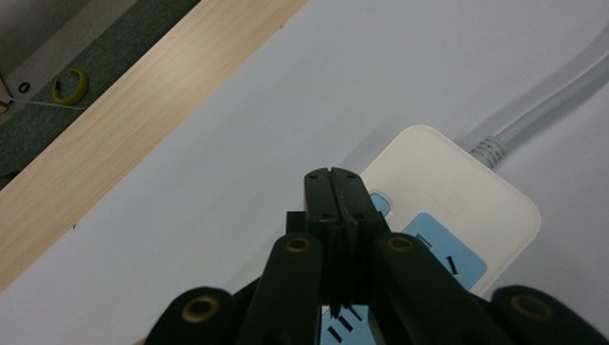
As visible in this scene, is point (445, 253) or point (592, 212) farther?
point (592, 212)

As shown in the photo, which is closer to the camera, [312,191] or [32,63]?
[312,191]

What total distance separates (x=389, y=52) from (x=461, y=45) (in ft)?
0.138

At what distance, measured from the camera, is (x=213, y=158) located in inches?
8.08

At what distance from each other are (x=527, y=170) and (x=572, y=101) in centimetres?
4.7

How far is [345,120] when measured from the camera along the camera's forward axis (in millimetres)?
191

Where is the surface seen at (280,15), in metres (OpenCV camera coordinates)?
(-0.019, -0.127, 0.250)

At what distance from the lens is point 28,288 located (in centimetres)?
21.2

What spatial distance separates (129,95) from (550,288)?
1.042 ft

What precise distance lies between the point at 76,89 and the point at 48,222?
1.234 meters

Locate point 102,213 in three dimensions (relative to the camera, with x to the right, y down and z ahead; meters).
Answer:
(-0.140, 0.028, 0.214)

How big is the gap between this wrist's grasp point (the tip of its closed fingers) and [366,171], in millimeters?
42

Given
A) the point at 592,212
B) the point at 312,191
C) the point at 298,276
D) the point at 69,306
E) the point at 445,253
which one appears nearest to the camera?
the point at 298,276

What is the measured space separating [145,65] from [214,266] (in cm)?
19.3

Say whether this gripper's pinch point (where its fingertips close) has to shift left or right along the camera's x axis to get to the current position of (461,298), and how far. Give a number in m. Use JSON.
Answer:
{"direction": "right", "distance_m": 0.018}

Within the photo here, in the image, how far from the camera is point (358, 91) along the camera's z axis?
0.194m

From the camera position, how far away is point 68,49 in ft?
4.266

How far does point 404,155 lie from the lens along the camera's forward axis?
0.147 m

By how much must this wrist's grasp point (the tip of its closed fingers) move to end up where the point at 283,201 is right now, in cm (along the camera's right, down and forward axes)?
(-2.2, 1.0, 7.3)

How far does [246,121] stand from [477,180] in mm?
140

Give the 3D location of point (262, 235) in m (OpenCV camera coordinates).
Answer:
(-0.025, 0.037, 0.184)

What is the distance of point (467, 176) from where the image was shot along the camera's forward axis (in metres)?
0.138

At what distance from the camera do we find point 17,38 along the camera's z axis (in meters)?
1.394

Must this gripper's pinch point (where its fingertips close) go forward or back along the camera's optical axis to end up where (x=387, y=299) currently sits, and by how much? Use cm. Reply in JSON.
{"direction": "back", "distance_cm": 4.6}

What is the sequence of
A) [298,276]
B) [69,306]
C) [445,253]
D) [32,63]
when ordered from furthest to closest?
[32,63] → [69,306] → [445,253] → [298,276]

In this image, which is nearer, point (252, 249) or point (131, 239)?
point (252, 249)

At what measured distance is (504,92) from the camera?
0.174 metres
